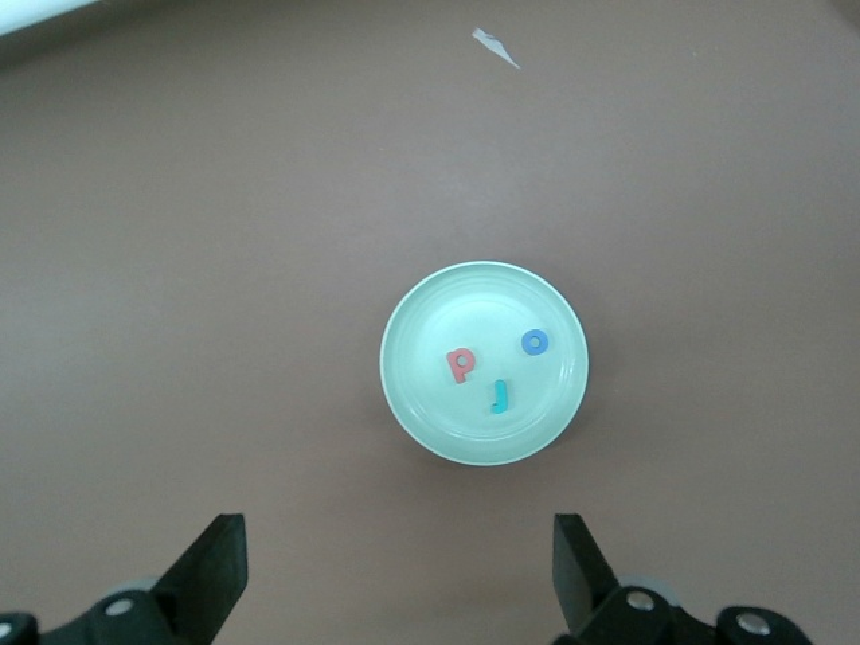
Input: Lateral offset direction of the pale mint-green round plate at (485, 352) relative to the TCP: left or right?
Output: For the pale mint-green round plate at (485, 352), it's right.
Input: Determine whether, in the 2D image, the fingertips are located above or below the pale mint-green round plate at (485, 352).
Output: The fingertips appear below the pale mint-green round plate at (485, 352) in the 2D image.
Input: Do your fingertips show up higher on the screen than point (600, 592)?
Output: Yes.
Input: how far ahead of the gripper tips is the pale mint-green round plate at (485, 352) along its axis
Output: That'd be 348 millimetres.
